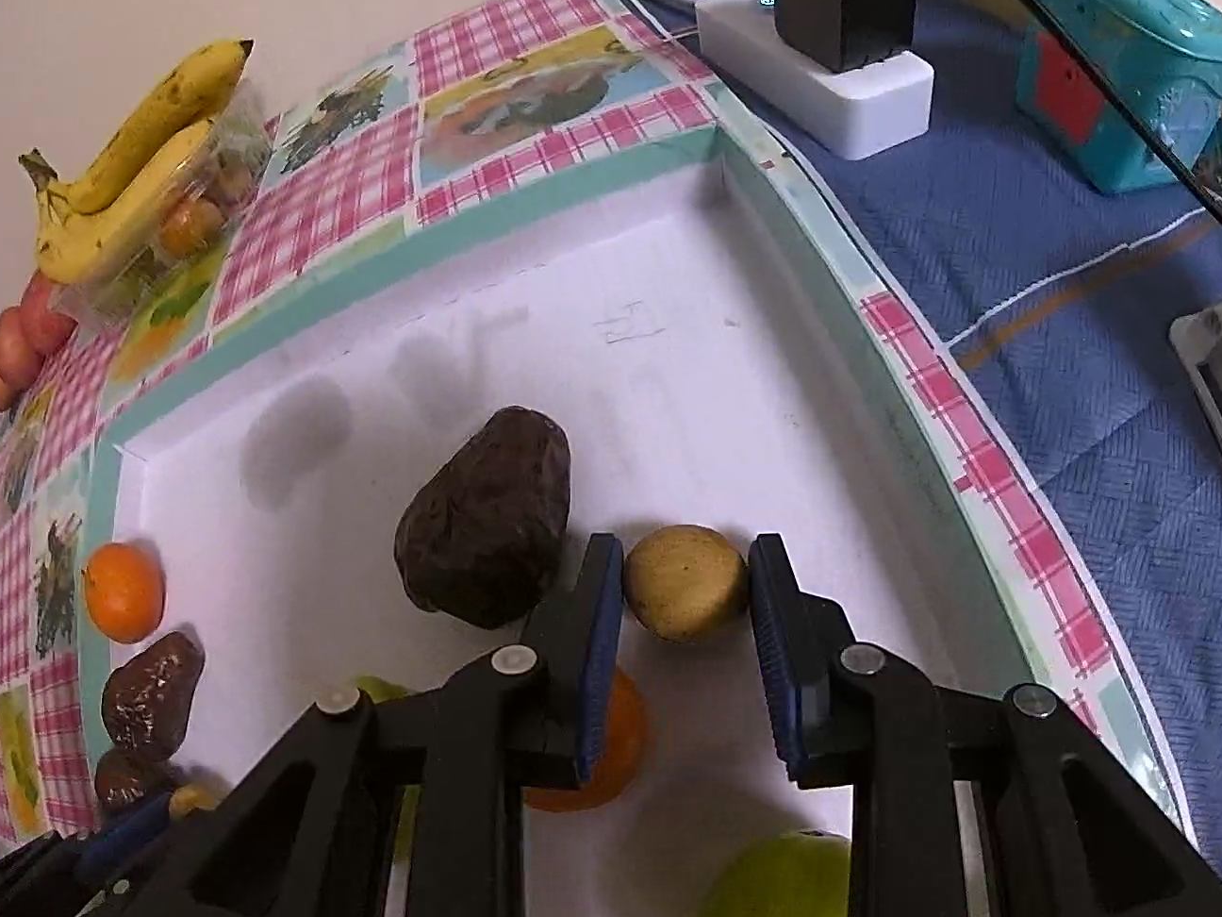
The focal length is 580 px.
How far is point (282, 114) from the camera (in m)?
0.331
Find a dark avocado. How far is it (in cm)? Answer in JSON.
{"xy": [487, 520], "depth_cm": 11.4}
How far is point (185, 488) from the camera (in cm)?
17.0
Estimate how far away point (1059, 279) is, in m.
0.152
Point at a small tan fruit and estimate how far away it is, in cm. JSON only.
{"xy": [684, 583], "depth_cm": 10.8}
